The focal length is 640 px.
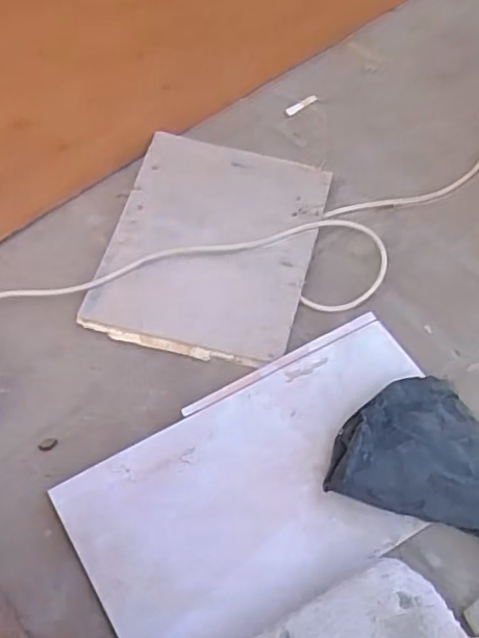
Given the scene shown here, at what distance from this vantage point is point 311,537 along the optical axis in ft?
1.929

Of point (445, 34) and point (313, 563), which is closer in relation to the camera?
point (313, 563)

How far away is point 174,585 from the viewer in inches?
22.05

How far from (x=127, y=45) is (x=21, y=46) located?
12.6 centimetres

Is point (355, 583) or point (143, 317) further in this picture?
point (143, 317)

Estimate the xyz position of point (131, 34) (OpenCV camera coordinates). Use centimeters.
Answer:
(-12.7, -32.6, 78.0)

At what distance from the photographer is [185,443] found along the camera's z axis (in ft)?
2.073

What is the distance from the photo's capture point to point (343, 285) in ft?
2.484

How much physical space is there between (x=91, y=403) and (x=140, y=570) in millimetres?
192

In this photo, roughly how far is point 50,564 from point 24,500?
0.073m

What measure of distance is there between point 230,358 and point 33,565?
0.962ft

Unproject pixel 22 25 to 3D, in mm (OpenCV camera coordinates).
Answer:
(-233, -310, 712)

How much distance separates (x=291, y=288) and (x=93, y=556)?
36.8 cm

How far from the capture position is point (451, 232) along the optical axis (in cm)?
80.7

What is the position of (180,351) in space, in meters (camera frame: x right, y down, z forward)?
(-0.066, 0.038, 0.713)

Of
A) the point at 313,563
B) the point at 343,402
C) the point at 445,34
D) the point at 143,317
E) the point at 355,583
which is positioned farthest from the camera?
the point at 445,34

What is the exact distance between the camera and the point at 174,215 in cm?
80.6

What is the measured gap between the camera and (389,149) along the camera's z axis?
0.923m

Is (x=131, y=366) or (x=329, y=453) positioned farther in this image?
(x=131, y=366)

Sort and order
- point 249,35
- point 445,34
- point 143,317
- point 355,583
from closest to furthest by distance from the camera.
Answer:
point 355,583
point 143,317
point 249,35
point 445,34

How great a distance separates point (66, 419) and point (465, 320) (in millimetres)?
460

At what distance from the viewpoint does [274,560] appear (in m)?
0.575

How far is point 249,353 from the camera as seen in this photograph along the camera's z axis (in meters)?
0.706
